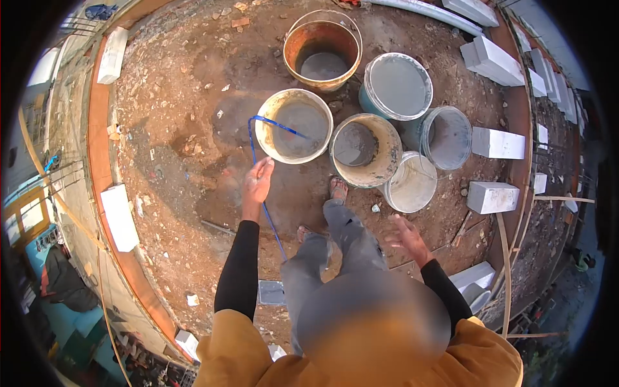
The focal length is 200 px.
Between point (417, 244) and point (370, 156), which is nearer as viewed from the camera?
point (417, 244)

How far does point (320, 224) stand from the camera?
117.8 centimetres

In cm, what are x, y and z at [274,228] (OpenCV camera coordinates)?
(-20.7, 14.6, 121.8)

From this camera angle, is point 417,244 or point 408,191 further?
point 408,191

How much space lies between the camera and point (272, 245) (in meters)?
1.262

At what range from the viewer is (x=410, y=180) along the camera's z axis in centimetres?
104.8

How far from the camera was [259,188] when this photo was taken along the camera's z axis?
46.3 cm

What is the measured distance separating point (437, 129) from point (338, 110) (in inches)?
23.29

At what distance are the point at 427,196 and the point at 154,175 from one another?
173.9 centimetres

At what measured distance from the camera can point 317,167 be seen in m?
1.115

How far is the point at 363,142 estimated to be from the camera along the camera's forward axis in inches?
40.76

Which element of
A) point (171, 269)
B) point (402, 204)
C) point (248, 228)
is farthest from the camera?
point (171, 269)

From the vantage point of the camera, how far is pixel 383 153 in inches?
35.65

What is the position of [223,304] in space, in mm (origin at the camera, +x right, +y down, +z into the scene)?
(-169, 202, 337)

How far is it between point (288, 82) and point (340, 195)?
27.90 inches

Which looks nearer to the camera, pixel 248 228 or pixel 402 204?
pixel 248 228

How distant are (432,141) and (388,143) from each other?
0.390 m

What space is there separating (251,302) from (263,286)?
1.062 m

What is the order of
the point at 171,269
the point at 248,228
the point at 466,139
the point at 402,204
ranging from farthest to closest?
1. the point at 171,269
2. the point at 402,204
3. the point at 466,139
4. the point at 248,228

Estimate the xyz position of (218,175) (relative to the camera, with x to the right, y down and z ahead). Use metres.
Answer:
(-0.554, -0.178, 1.132)

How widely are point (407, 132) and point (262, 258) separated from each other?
3.934 ft

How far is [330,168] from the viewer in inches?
43.60

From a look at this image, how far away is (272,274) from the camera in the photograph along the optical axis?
1.330 metres
